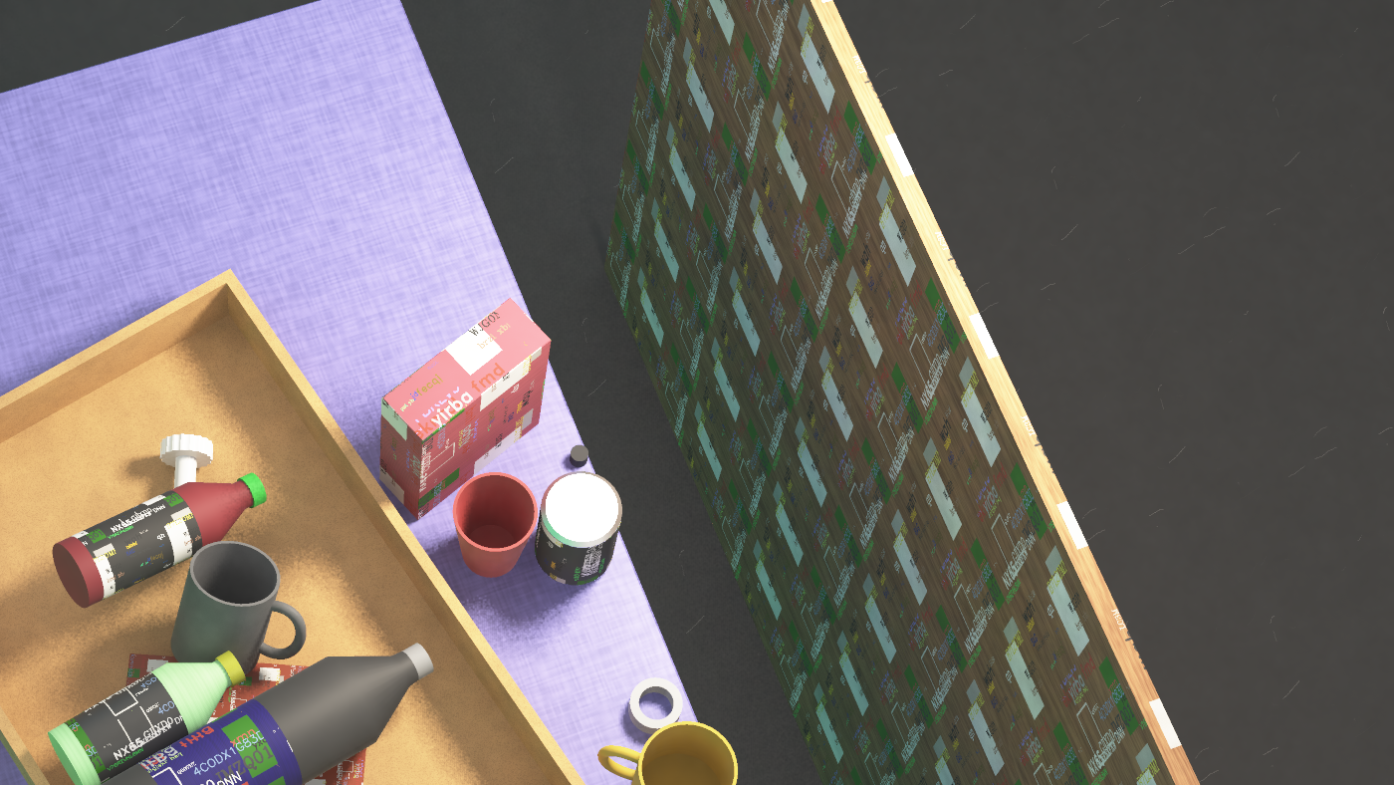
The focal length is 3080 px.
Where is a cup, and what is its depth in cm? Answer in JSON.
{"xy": [494, 522], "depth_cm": 288.0}
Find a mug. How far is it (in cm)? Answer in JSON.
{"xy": [677, 757], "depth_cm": 281.5}
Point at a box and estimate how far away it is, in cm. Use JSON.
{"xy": [463, 408], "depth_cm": 271.9}
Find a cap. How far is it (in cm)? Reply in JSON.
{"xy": [579, 455], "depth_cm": 290.8}
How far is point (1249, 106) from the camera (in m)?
4.22
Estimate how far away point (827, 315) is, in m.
3.13
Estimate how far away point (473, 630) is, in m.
2.77
